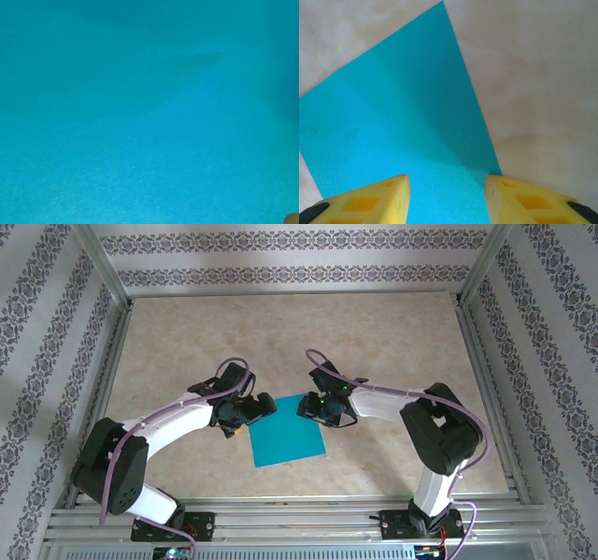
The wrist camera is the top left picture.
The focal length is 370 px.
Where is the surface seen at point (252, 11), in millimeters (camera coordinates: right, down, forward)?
(43, -43, 163)

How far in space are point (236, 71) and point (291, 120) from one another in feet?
0.170

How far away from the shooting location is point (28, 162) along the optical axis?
0.434ft

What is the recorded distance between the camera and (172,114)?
0.160 meters

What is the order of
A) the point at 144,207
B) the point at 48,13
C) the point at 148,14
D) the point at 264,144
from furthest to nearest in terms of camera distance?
the point at 264,144 → the point at 144,207 → the point at 148,14 → the point at 48,13

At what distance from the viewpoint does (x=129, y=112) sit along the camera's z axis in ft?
0.485

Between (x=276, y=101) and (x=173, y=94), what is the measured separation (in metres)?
0.063

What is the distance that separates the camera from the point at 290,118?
0.663 ft

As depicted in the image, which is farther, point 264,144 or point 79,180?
point 264,144

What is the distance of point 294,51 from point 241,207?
0.084 m

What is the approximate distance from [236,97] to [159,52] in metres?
0.049

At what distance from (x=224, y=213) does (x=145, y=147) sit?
0.071 meters

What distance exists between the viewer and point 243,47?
0.168m

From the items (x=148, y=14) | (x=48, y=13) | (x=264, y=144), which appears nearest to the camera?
(x=48, y=13)

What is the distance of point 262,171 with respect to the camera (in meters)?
0.206

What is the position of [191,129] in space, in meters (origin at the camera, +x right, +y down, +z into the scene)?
(0.018, 0.008, 0.169)

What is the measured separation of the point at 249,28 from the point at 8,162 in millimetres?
114

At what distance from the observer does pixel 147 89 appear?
149 millimetres

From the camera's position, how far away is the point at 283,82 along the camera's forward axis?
7.47 inches

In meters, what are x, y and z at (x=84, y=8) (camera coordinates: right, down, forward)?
(-0.022, -0.035, 0.123)

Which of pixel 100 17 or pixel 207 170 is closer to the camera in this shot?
pixel 100 17

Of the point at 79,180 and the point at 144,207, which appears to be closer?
the point at 79,180

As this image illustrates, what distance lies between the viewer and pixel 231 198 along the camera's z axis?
0.200 metres
